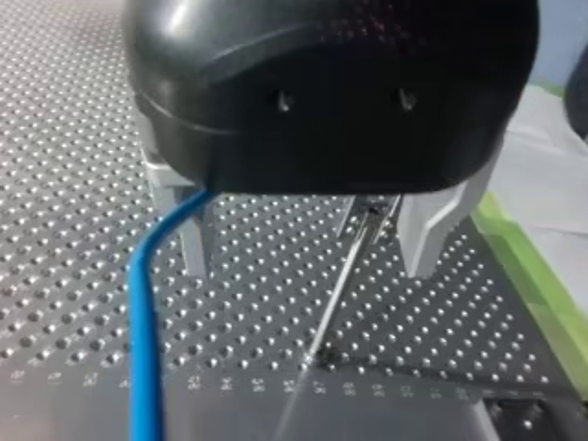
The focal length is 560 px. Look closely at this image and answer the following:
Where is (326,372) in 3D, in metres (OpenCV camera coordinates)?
(0.021, 0.099, 0.364)

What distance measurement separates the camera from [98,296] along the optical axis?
368 millimetres

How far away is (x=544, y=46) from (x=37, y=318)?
40.31 inches

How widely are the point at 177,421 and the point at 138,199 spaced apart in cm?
21.0

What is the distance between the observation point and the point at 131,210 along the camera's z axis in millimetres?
447

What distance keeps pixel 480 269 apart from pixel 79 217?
339 mm

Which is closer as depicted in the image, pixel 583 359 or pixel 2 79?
pixel 583 359

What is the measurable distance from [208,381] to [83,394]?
0.237 ft

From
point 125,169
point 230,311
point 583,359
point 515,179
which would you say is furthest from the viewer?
point 515,179

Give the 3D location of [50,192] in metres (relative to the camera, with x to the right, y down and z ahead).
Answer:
(-0.195, -0.023, 0.441)

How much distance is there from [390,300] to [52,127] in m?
0.34

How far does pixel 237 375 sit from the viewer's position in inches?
13.58

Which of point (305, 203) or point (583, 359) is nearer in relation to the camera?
point (583, 359)

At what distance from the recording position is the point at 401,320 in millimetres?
421

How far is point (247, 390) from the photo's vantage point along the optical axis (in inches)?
13.29

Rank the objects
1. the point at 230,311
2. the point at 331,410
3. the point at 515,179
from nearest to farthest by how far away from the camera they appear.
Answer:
the point at 331,410 < the point at 230,311 < the point at 515,179

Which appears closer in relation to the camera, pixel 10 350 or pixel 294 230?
pixel 10 350

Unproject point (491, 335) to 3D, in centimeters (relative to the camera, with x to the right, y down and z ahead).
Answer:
(15.0, 8.8, 43.2)

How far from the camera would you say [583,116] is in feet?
2.97

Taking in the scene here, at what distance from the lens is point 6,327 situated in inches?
13.03

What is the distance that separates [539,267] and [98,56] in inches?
20.93

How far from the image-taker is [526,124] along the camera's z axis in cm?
83.1

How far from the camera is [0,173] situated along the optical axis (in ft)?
1.46
